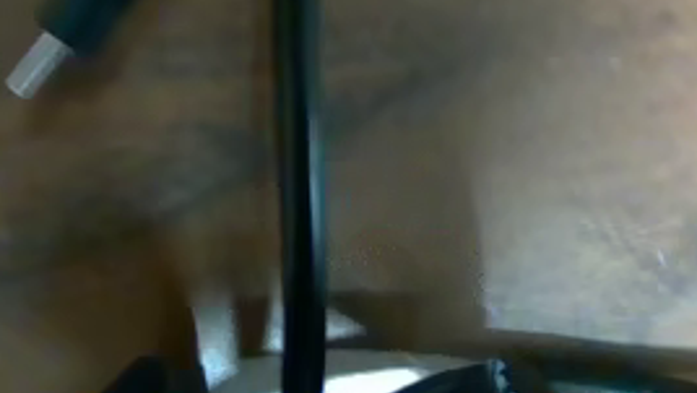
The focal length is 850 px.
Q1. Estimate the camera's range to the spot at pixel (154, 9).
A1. Looks like 84 mm.

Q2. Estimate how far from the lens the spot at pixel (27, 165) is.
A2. The camera is 87 mm from the spot at pixel (27, 165).

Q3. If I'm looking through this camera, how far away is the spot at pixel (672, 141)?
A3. Its depth is about 101 mm.

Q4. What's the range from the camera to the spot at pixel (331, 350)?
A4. 102 mm or so.

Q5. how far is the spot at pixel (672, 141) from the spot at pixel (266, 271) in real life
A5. approx 50 mm

